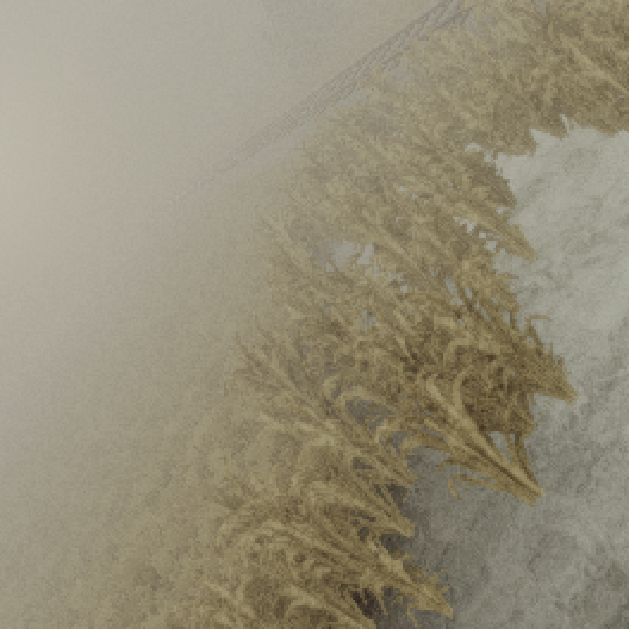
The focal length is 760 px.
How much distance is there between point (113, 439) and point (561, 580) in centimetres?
1868

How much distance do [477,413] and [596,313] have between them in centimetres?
223

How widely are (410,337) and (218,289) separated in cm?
1754

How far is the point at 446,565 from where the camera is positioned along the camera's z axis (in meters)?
8.39

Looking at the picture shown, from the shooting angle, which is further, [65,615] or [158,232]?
[158,232]

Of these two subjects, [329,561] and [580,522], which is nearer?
[580,522]

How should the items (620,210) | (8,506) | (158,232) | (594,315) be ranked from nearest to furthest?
(594,315) → (620,210) → (8,506) → (158,232)

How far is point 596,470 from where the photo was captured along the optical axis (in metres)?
7.34

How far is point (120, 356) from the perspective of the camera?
1263 inches

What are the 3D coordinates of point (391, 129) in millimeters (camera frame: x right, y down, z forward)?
(1986, -4748, 18795)

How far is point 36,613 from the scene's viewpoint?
19.6m

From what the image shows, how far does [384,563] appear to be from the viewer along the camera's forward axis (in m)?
7.58

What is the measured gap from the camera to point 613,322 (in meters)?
8.23

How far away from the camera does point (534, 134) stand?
12.6 meters

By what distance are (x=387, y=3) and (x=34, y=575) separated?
24265 millimetres

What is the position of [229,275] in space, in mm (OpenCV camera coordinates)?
(-2539, -1375, 23590)

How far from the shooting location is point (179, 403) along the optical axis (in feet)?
66.6

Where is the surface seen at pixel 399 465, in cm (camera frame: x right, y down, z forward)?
(102, 166, 955)

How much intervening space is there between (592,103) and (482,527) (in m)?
5.33

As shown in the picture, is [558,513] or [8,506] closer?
[558,513]

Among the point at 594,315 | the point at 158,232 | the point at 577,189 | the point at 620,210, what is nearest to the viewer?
the point at 594,315
